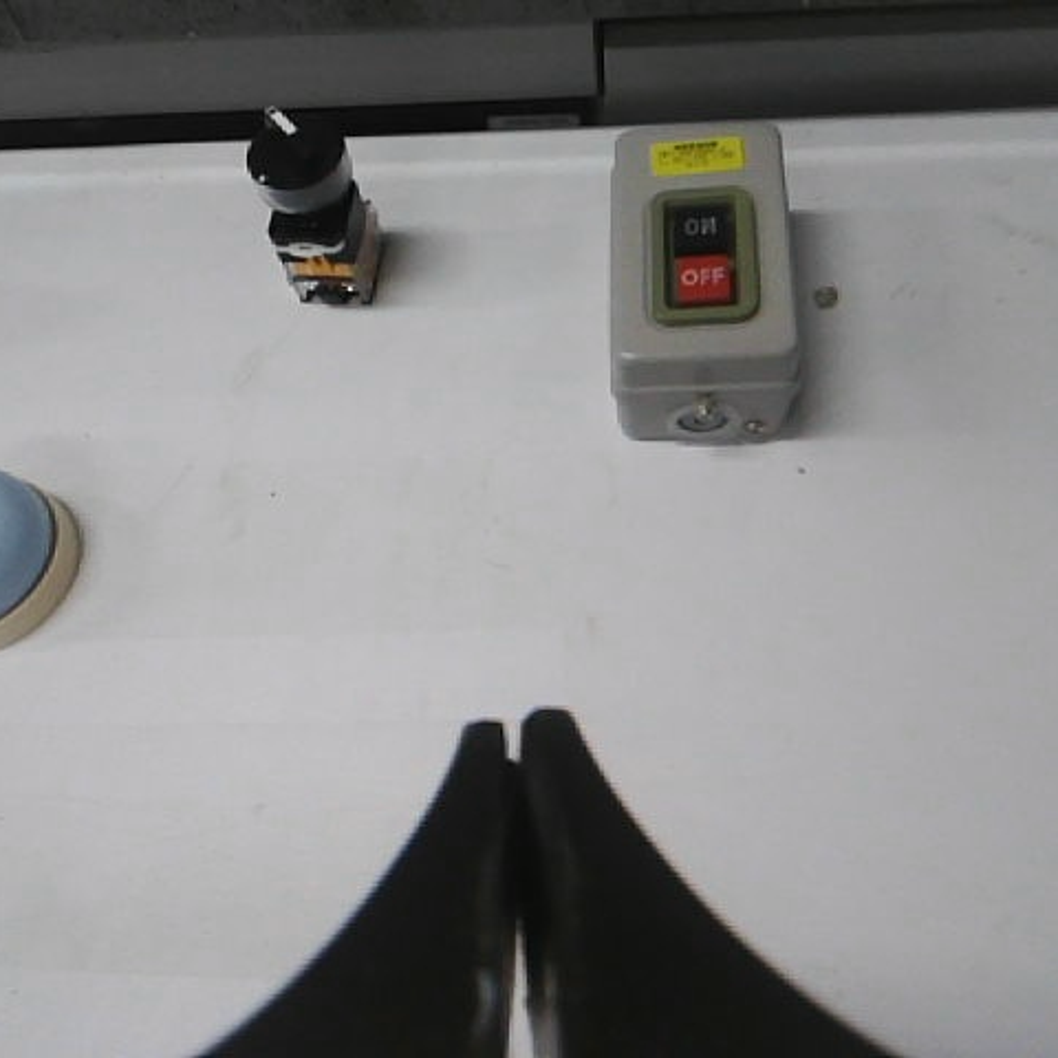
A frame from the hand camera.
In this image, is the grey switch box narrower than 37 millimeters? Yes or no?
No.
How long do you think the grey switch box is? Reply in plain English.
Estimated 109 millimeters.
